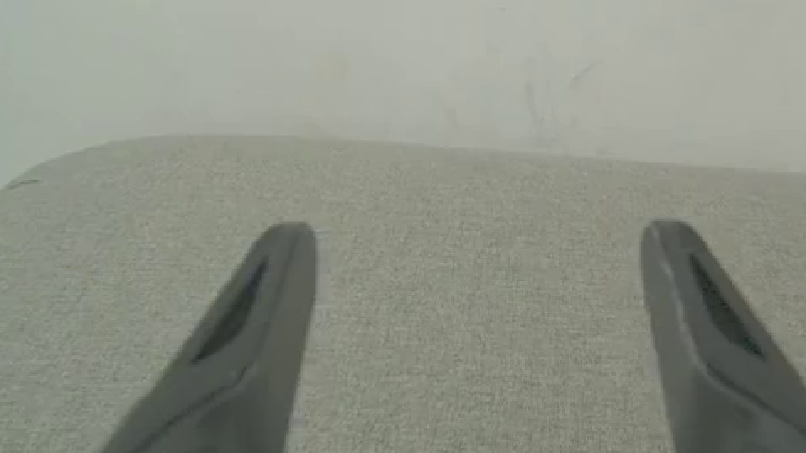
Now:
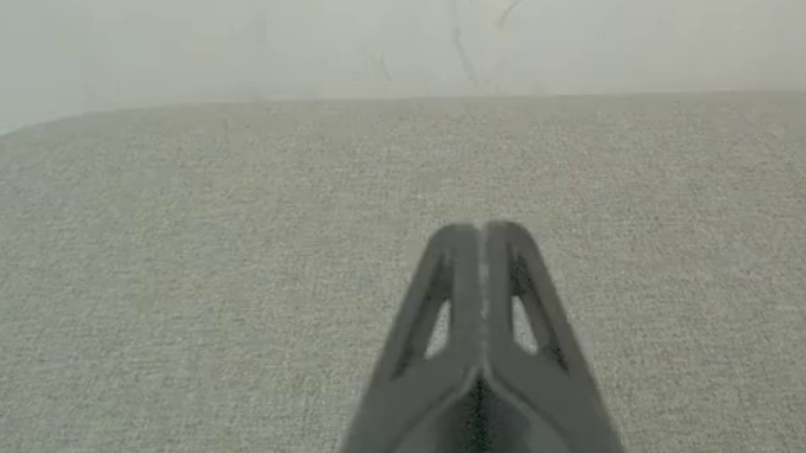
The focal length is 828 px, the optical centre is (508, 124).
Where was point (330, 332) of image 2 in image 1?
[400, 381]
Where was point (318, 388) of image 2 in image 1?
[387, 436]
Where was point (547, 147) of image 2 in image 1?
[620, 214]
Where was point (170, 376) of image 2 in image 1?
hidden
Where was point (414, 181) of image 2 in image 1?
[487, 235]
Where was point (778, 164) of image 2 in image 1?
out of view
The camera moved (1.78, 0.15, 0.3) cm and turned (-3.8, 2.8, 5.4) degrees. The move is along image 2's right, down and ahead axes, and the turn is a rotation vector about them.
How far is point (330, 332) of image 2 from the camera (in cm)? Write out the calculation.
Match in image 1: (400, 381)
Lens distortion: small
With the camera's turn undone = (400, 381) rotated by (3.8, -2.8, -5.4) degrees = (383, 334)
Disparity in x = 383 - 330 = 53 px
Pixels from centre = 383 - 508 = -125 px
Depth = (focal length · move right - pixels from centre · move ahead) / disparity = (828 · 1.78 - (-125) · 0.3) / 53 = (1473.84 - (-37.5)) / 53 = 1511.34 / 53 = 28.5 cm
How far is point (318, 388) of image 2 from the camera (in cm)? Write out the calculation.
Match in image 1: (387, 436)
Lens distortion: small
With the camera's turn undone = (387, 436) rotated by (3.8, -2.8, -5.4) degrees = (376, 388)
Disparity in x = 376 - 318 = 58 px
Pixels from centre = 376 - 508 = -132 px
Depth = (focal length · move right - pixels from centre · move ahead) / disparity = (828 · 1.78 - (-132) · 0.3) / 58 = (1473.84 - (-39.6)) / 58 = 1513.44 / 58 = 26.1 cm
